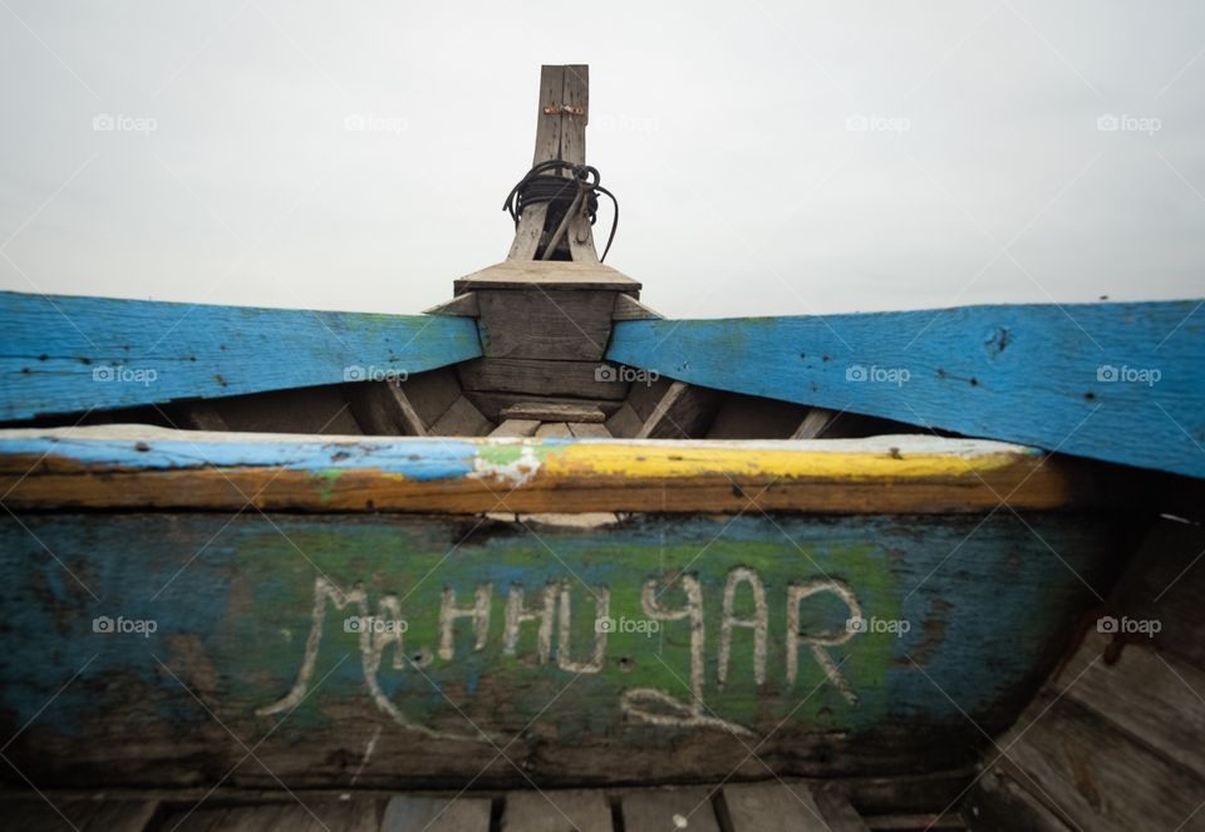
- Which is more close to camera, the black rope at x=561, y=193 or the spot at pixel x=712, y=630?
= spot at pixel x=712, y=630
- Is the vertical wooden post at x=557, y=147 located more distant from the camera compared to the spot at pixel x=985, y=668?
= yes
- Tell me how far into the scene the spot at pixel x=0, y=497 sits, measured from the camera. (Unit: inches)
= 11.3
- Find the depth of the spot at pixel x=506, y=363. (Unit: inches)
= 35.3
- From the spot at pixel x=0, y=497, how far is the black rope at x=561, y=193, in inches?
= 42.7
